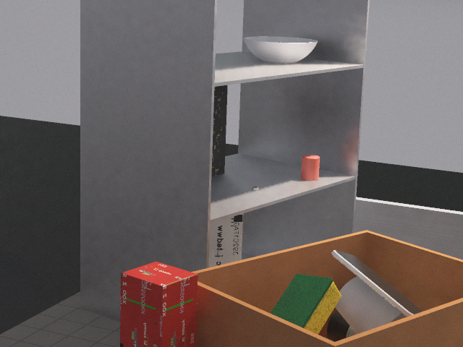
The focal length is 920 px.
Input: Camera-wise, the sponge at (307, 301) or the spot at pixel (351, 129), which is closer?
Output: sponge at (307, 301)
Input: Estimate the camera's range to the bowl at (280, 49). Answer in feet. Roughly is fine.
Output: 5
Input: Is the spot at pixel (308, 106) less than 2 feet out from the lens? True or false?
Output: False.
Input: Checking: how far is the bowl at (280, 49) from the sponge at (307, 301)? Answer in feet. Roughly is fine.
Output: 2
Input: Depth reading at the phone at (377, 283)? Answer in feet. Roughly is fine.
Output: 4
